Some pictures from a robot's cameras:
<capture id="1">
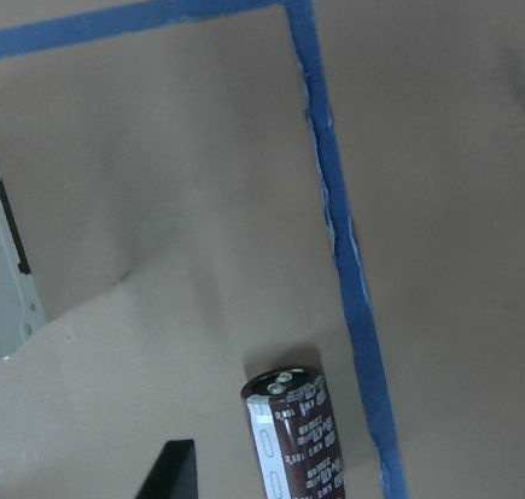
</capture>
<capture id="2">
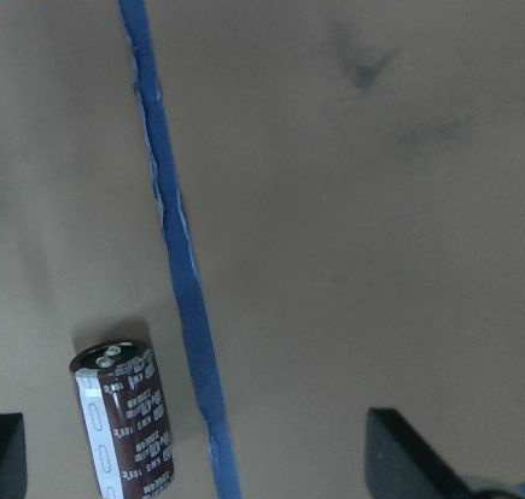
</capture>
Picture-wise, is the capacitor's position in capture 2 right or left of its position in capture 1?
Left.
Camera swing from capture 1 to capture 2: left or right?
Right.
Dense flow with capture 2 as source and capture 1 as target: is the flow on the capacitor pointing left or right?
Right.
